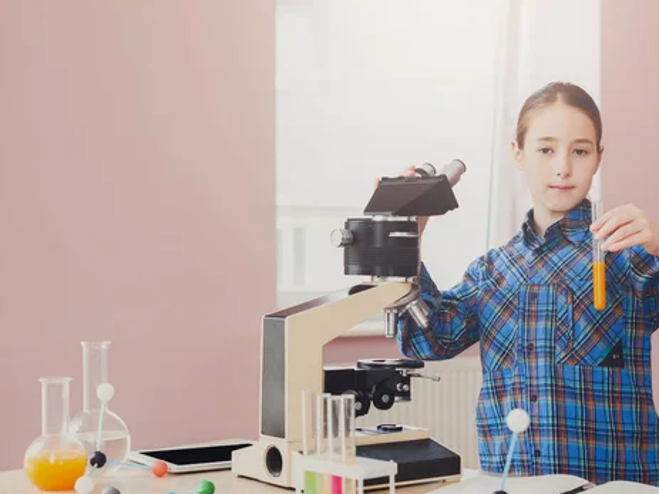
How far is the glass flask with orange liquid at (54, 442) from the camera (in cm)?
179.4
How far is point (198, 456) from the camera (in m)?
2.06
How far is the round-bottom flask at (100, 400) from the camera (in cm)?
191.5
